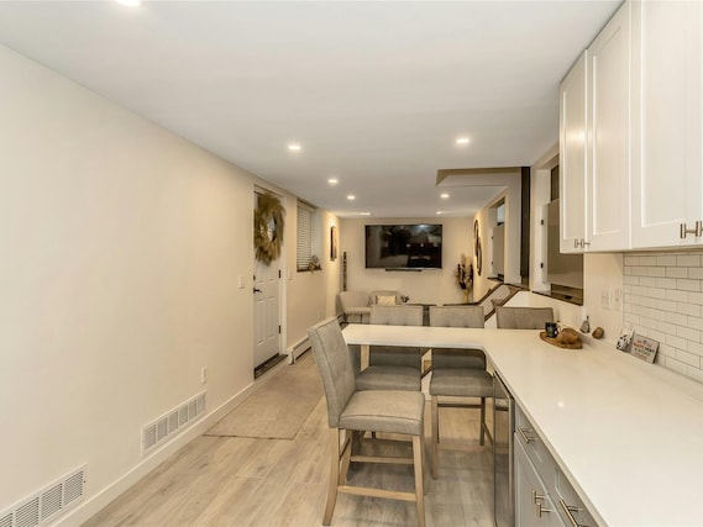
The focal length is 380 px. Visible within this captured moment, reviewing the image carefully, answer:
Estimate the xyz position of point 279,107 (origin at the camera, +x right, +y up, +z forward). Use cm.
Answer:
(-43, 95, 235)

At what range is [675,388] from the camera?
4.80ft

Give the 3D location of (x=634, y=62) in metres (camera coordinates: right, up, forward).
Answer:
(0.98, 0.70, 1.29)

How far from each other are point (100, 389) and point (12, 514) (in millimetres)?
621

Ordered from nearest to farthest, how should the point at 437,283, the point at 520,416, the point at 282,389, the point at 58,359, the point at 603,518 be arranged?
the point at 603,518 → the point at 520,416 → the point at 58,359 → the point at 282,389 → the point at 437,283

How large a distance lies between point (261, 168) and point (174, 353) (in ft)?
6.47

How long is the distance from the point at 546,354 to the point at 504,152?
1930mm

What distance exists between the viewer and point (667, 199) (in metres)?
1.13

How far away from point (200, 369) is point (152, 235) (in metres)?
1.20

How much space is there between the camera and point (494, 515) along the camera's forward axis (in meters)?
1.99

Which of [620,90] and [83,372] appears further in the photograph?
[83,372]

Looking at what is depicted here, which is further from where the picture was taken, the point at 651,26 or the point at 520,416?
the point at 520,416

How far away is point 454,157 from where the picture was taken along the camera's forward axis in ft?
11.2

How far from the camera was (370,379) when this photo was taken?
2.56 metres

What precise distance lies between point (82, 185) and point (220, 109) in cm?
88

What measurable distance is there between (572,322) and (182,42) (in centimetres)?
277

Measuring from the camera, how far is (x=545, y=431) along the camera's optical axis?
1139 millimetres

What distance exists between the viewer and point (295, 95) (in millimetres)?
2170

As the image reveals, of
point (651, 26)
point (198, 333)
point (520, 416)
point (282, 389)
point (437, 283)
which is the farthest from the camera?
point (437, 283)

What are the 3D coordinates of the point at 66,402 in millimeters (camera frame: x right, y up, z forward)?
(-1464, -718, 2027)

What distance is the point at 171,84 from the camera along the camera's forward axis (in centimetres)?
207

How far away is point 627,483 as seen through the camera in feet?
2.83

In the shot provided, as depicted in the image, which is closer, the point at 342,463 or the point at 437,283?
the point at 342,463
